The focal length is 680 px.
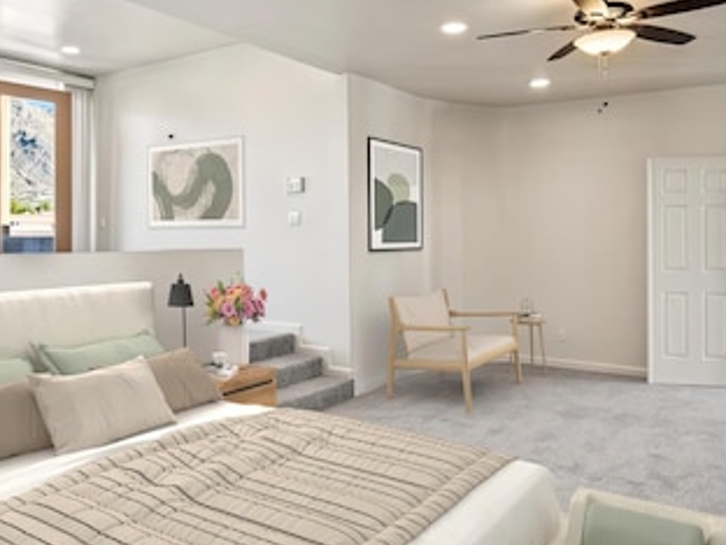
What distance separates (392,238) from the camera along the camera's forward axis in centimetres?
611

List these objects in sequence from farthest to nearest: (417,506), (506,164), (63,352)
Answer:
(506,164)
(63,352)
(417,506)

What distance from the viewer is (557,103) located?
675 cm

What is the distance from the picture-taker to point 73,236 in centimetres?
665

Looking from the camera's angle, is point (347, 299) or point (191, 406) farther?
point (347, 299)

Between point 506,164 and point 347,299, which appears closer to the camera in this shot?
point 347,299

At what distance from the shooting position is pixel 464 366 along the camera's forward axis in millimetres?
5252

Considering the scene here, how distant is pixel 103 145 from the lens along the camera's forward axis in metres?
6.82

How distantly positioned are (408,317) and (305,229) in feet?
3.74

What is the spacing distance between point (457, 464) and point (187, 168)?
462 cm

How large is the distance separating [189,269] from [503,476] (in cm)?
241

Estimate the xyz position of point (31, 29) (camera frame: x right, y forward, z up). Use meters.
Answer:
(-2.53, 5.11, 1.87)

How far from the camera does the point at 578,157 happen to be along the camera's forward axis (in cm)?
668

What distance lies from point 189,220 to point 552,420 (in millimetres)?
3617

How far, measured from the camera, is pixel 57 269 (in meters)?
3.42

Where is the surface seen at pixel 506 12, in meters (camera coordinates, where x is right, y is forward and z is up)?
(0.85, 3.97, 1.54)

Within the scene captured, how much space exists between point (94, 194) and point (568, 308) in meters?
4.88

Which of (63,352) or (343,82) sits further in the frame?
(343,82)

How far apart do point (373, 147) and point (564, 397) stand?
2.59m

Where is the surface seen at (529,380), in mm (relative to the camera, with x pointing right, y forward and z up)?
(1505, 6272, -962)

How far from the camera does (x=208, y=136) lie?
617cm

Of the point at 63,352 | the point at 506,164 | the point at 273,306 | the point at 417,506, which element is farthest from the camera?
the point at 506,164

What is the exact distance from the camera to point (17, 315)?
10.1 feet
